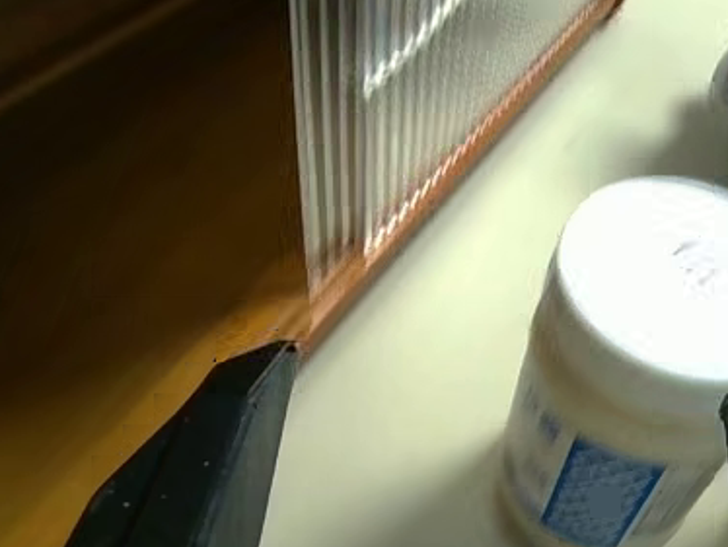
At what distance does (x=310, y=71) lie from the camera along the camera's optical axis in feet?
0.57

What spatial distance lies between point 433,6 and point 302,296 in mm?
90

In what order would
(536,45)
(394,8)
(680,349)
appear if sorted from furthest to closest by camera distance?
(536,45), (394,8), (680,349)

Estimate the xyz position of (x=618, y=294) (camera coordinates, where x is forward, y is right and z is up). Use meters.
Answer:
(0.147, 0.050, -0.004)

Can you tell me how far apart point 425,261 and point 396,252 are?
11 mm

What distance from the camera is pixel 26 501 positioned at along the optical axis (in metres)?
0.20

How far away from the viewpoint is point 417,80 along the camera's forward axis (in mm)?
224

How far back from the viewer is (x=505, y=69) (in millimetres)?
298

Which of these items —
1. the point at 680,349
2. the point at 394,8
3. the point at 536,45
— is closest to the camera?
the point at 680,349

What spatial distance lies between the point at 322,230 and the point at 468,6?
3.33 inches

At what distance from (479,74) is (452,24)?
4.4cm

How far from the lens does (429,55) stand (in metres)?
0.22

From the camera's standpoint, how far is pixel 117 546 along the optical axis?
6.9 centimetres

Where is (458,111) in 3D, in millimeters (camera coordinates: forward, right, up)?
(266, 33, 55)

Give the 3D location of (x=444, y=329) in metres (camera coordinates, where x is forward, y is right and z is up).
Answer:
(0.246, 0.026, -0.018)

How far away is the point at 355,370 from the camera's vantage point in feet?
0.78

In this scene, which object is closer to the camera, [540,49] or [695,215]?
[695,215]

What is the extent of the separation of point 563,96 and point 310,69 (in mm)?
213

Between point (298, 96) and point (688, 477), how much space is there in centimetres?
11.9

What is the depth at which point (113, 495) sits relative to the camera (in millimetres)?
75

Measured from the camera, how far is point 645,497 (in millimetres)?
162

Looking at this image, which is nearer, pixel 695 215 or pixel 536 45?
pixel 695 215
